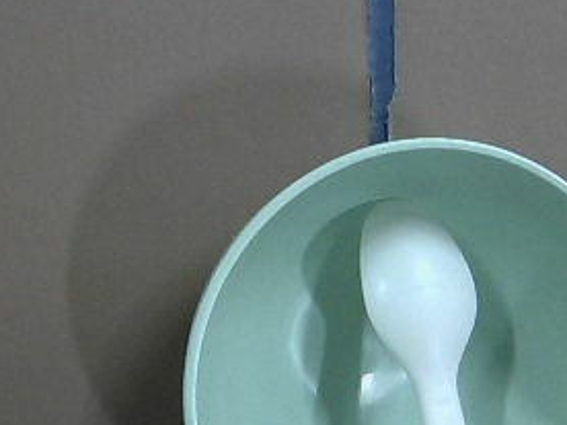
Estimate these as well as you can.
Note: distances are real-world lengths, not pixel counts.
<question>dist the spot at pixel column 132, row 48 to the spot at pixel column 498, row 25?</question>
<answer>A straight line from the spot at pixel column 132, row 48 to the spot at pixel column 498, row 25 would be 12.3 centimetres long.</answer>
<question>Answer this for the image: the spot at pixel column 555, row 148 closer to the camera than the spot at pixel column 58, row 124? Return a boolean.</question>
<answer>false</answer>
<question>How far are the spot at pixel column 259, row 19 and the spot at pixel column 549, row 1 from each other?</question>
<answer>Measured in 3D, the distance from the spot at pixel column 259, row 19 to the spot at pixel column 549, row 1 is 10.0 centimetres.</answer>
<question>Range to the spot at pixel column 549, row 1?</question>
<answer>Measured from the camera, the spot at pixel column 549, row 1 is 33.4 centimetres away.</answer>
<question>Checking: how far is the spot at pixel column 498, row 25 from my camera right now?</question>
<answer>The estimated depth of the spot at pixel column 498, row 25 from the camera is 32.9 centimetres.</answer>
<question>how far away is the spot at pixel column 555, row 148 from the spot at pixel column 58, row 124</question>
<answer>Taking depth into account, the spot at pixel column 58, row 124 and the spot at pixel column 555, row 148 are 16.7 centimetres apart.</answer>
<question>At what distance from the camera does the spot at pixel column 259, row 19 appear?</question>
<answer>Looking through the camera, the spot at pixel column 259, row 19 is about 30.6 centimetres away.</answer>
